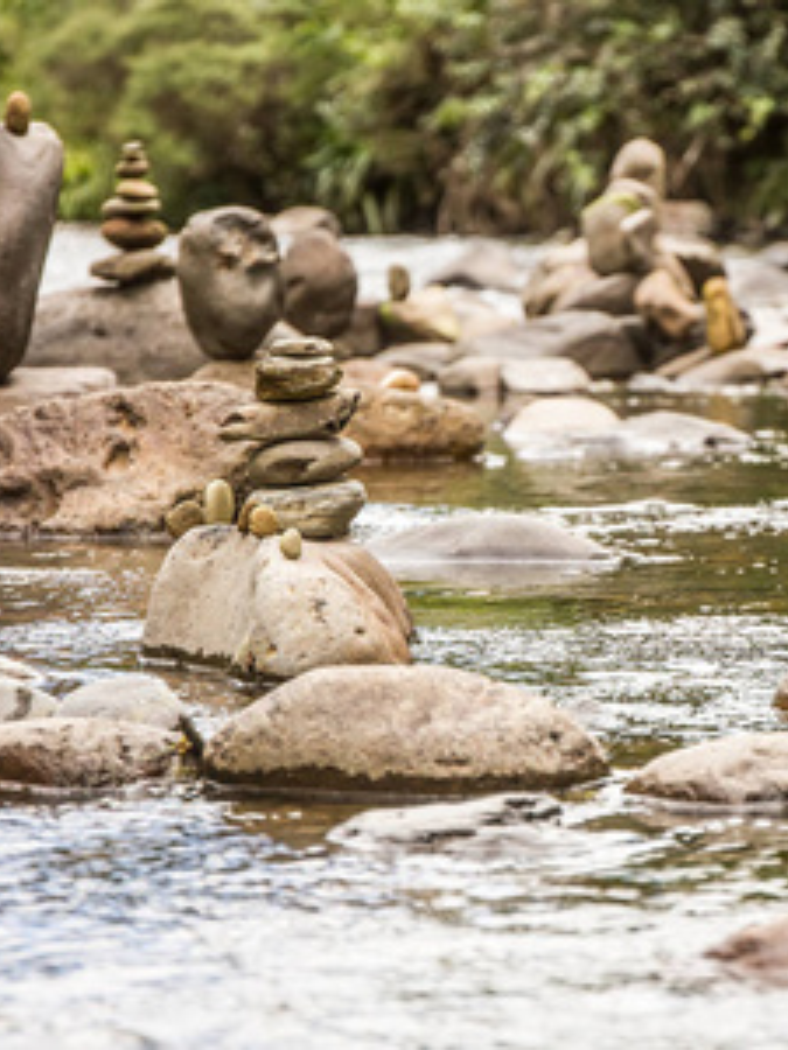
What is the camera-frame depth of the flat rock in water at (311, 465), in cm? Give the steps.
Edges: (247, 466), (362, 458)
Actual size parallel to the image plane: about 36.5 cm
Size in the image = sqrt((362 - 247)^2 + (466 - 458)^2) = 115 px
Focal length: about 4350 px
Depth = focal length * actual size / size in the image = 4350 * 36.5 / 115 = 1380.7 cm
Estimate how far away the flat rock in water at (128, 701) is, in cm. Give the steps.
Edges: (64, 695), (185, 711)
Actual size parallel to the image plane: about 30.2 cm
Size in the image = sqrt((185 - 64)^2 + (711 - 695)^2) = 122 px
Depth = focal length * actual size / size in the image = 4350 * 30.2 / 122 = 1076.8 cm
